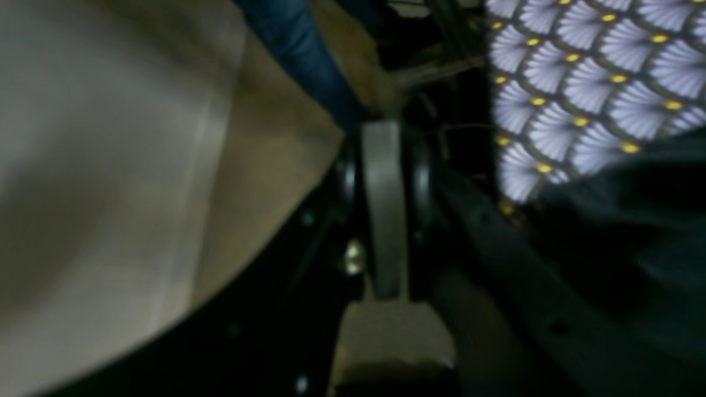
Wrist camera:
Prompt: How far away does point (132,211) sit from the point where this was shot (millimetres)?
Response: Close to 1406 mm.

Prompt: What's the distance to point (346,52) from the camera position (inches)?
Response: Roughly 55 in.

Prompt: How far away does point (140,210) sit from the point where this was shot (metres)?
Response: 1.43 m from the camera.

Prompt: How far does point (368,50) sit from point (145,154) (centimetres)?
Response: Looks like 82 cm.

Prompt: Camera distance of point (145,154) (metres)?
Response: Maybe 1.45 m.

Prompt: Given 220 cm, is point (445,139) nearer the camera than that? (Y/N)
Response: Y

